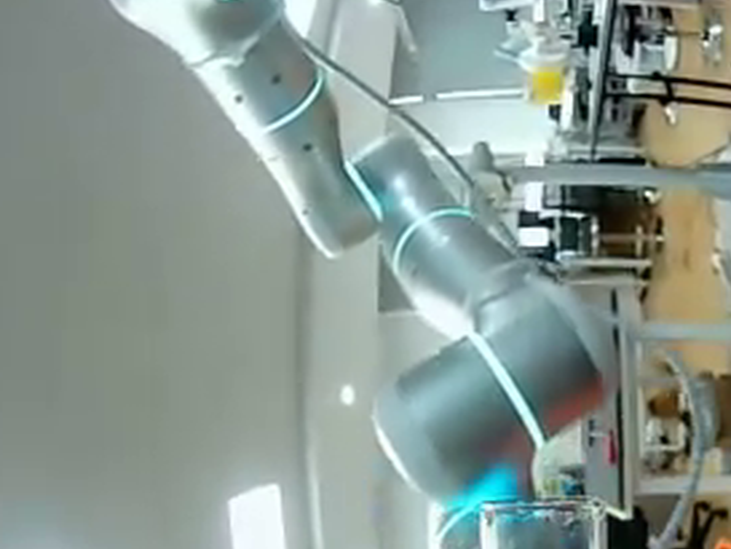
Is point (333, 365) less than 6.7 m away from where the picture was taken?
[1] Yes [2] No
[1]
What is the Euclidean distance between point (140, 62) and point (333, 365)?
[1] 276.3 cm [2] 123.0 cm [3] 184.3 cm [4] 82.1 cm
[1]
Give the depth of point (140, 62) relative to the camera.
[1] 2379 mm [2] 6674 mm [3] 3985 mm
[1]
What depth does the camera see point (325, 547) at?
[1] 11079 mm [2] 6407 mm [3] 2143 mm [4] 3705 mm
[4]
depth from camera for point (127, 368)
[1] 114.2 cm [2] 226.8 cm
[2]
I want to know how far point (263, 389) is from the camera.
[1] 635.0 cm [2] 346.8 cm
[2]
